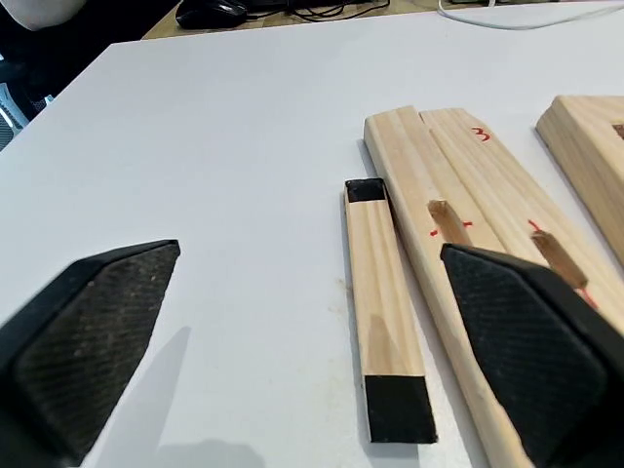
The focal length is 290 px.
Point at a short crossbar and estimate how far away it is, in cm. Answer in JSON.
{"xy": [385, 311], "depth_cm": 13.6}
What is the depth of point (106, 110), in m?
0.308
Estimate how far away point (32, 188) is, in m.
0.238
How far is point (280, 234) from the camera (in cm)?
18.1
